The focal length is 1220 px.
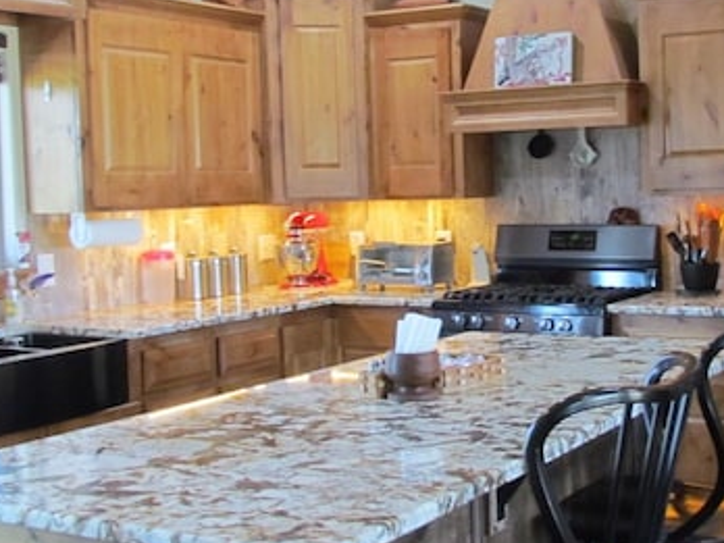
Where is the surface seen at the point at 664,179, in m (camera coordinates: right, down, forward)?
(1.21, -0.37, 4.81)

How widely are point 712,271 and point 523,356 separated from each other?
2044 mm

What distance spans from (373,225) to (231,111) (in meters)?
1.02

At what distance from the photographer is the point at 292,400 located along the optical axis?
8.79ft

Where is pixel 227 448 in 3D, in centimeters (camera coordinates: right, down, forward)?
(-24, 32, 222)

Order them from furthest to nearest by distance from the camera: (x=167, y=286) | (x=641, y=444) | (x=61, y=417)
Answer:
(x=167, y=286) → (x=61, y=417) → (x=641, y=444)

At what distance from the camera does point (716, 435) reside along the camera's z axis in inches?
96.5

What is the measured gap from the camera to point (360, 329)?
209 inches

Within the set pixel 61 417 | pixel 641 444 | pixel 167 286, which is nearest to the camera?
pixel 641 444

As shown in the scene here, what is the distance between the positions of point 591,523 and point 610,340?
96 cm

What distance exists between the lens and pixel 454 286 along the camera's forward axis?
5539mm

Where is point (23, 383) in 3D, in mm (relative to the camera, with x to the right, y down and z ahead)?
(-1063, 354, 3925)

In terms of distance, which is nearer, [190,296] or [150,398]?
[150,398]

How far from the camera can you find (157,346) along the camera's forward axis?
448 cm

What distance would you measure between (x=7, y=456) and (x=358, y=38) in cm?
348

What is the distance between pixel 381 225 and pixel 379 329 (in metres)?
0.78

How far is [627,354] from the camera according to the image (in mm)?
3128

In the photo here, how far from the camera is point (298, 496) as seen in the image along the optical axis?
1.84m

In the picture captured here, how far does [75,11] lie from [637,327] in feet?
7.83

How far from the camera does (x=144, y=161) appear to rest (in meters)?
4.81

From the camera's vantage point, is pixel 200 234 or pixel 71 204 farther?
pixel 200 234

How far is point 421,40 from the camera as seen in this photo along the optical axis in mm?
5330

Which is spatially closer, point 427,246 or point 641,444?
point 641,444
